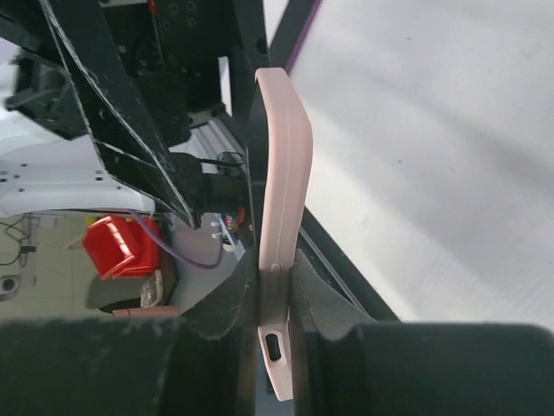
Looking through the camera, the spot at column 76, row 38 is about 154 millimeters away.
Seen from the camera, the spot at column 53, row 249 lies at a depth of 2924 millimeters.
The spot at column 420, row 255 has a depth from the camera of 299 millimeters.
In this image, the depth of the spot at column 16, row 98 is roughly 270 millimeters.
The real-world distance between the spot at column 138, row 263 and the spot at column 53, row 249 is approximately 2632 millimeters.
